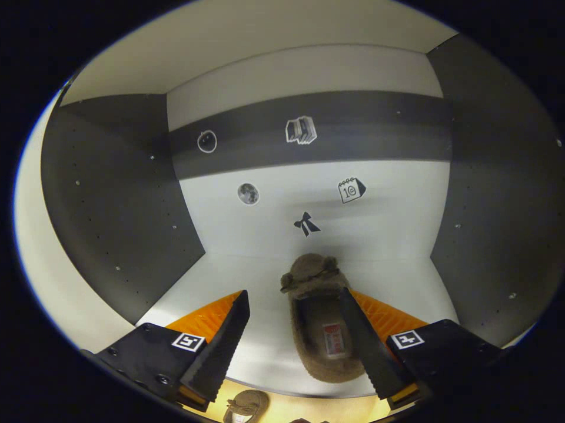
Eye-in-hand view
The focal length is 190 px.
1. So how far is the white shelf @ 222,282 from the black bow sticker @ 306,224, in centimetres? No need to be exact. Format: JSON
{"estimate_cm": 20}
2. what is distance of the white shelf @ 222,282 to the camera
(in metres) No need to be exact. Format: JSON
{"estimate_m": 0.32}
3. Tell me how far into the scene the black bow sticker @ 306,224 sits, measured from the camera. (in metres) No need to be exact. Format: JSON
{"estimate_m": 0.31}
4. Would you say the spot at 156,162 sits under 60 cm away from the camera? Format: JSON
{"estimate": true}
